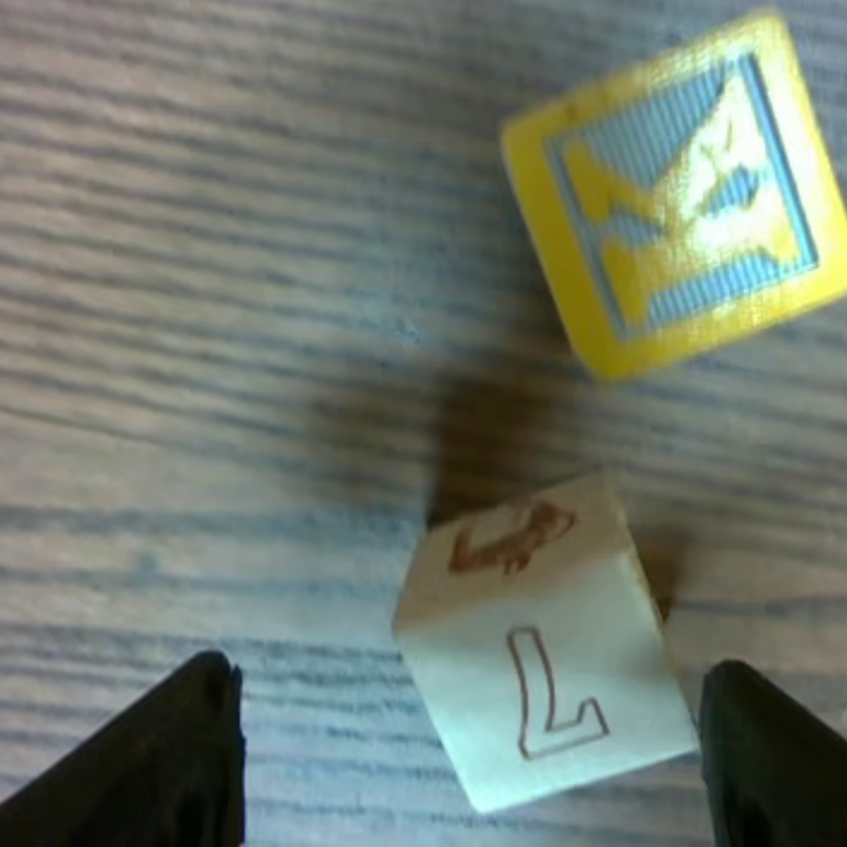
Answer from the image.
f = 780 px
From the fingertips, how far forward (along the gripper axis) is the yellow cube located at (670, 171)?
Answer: 1.0 centimetres
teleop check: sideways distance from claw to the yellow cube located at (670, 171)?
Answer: right: 1.8 centimetres
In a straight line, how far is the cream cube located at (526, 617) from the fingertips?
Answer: 1.2 centimetres
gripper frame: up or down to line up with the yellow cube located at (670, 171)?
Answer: up
